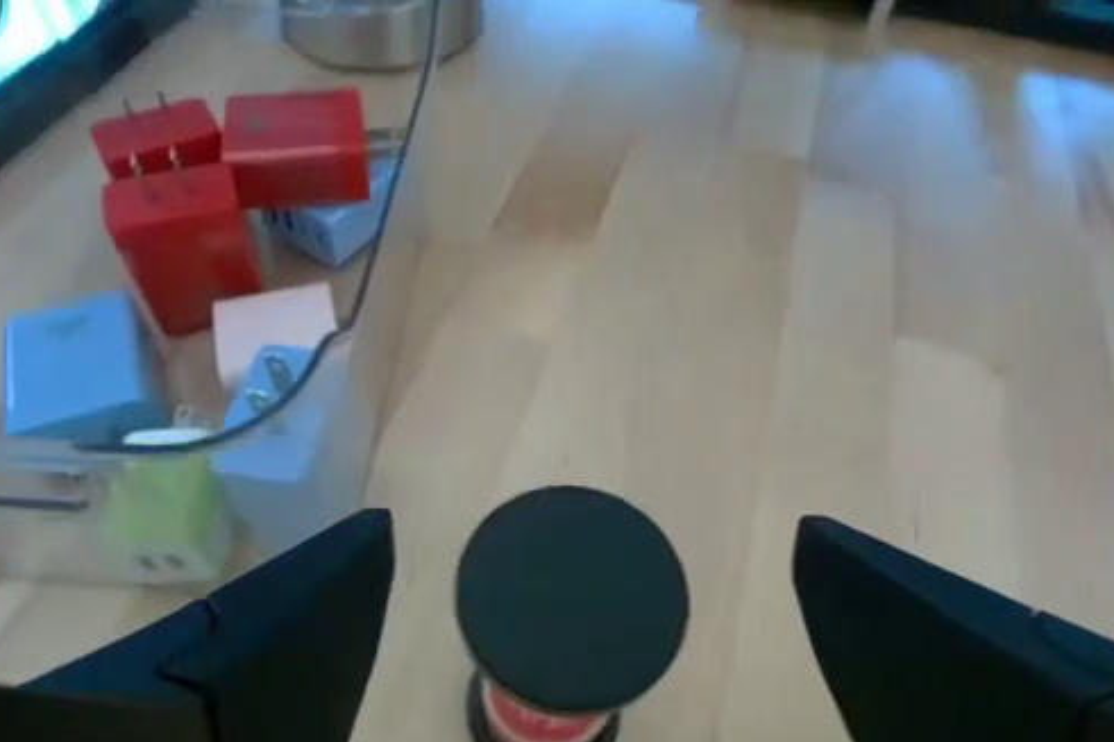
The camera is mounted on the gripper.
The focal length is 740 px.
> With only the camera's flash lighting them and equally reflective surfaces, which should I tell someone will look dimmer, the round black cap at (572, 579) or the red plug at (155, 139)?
The red plug
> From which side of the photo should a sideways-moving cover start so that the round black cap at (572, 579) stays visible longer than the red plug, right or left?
Left
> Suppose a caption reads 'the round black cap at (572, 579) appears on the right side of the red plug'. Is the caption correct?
Yes
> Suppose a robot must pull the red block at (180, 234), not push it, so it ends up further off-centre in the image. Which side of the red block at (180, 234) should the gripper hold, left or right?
Left
